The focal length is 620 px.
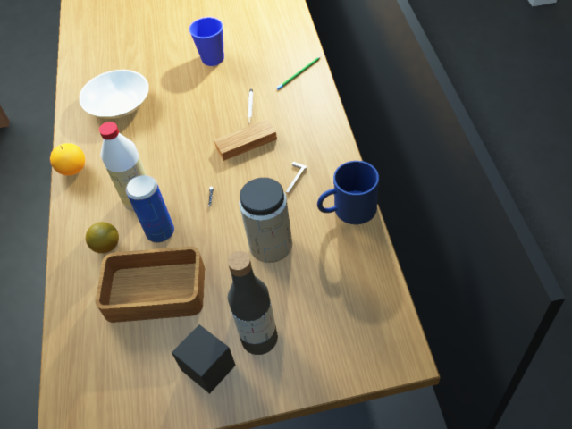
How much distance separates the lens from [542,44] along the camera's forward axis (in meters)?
2.347

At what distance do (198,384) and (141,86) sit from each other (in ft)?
2.340

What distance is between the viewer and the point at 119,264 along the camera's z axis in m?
1.110

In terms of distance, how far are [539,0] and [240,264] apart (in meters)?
2.171

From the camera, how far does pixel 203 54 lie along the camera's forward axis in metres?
1.424

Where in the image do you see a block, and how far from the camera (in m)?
(245, 139), 1.265 m

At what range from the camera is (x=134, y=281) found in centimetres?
110.5

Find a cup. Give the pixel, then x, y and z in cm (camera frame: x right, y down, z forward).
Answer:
(211, 45), at (-16.5, -37.5, 139.5)

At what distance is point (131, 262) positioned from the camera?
1.107 metres

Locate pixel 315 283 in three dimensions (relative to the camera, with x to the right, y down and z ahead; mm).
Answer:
(52, 119, 1073)

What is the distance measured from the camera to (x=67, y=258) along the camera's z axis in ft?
3.778

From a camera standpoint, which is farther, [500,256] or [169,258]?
[169,258]

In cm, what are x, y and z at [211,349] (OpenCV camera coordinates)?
(-11.1, 20.3, 94.2)

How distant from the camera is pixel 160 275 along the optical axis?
110.8cm

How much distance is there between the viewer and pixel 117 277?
111.4 centimetres

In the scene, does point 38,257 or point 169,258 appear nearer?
point 169,258

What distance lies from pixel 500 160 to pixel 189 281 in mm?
1297

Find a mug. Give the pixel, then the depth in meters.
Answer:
(356,183), 1.167 meters

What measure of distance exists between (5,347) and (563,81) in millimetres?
2017

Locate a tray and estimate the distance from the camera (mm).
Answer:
[151,284], 1098 mm

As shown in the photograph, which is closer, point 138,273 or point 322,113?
point 138,273
